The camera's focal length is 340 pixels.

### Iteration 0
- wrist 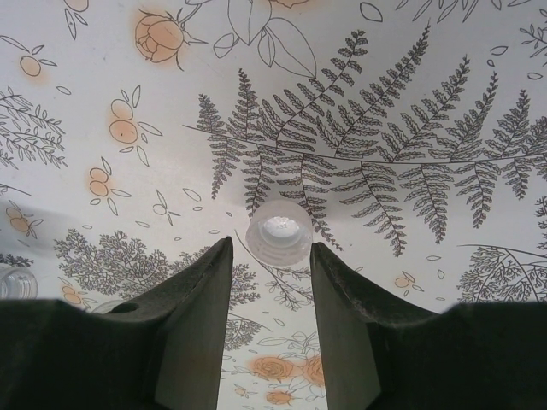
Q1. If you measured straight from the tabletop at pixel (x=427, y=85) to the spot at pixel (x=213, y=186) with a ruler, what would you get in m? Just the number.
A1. 0.099

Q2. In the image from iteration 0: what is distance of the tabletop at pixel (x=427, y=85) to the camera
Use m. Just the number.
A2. 0.124


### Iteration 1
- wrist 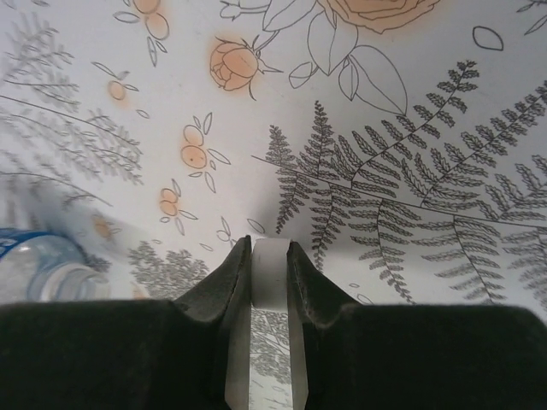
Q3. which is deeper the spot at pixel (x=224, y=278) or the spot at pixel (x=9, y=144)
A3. spot at pixel (x=9, y=144)


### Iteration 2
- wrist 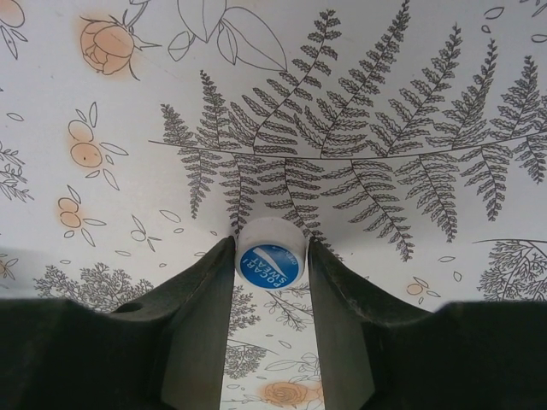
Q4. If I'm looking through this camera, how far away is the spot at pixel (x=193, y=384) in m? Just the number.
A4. 0.075

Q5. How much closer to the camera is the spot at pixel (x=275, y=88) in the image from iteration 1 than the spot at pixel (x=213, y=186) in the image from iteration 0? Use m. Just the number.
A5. 0.041

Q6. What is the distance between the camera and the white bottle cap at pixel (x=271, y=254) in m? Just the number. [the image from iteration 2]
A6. 0.136

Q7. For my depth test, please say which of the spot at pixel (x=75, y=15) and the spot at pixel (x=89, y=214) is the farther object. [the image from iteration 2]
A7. spot at pixel (x=89, y=214)

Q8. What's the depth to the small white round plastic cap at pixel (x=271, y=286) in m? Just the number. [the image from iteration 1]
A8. 0.133

